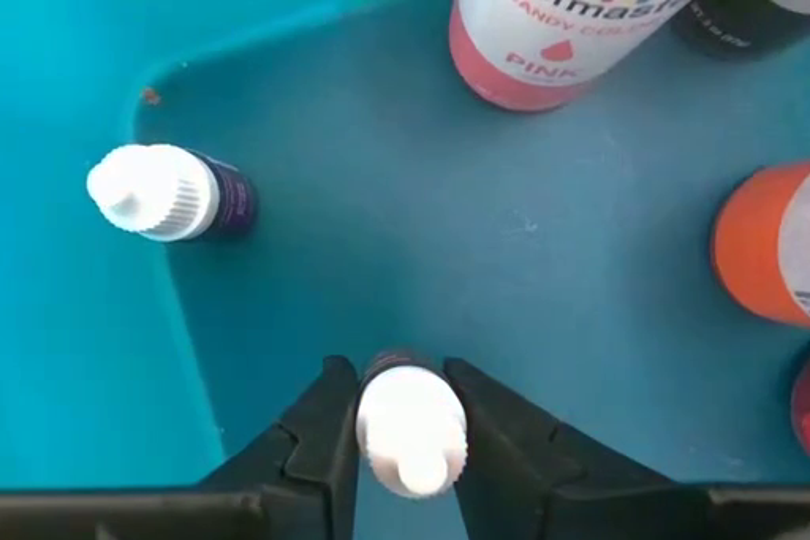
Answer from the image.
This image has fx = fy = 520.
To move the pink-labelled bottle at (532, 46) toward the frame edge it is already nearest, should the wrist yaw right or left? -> Left.
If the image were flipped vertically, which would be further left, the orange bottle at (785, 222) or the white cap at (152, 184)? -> The white cap.
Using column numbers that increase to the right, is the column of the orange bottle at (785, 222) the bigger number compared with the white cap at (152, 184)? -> Yes.
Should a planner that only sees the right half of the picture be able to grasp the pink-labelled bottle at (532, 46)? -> Yes.
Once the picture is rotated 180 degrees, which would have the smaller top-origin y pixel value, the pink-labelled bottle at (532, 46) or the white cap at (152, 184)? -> The white cap.
